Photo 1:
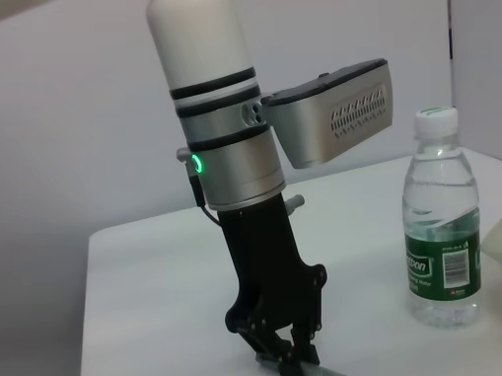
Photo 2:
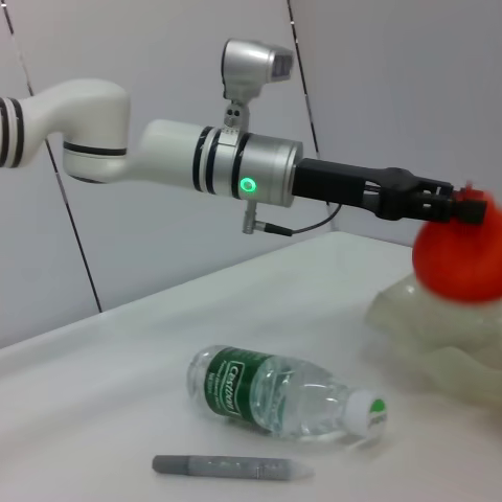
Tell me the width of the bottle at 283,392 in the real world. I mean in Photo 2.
6.3 cm

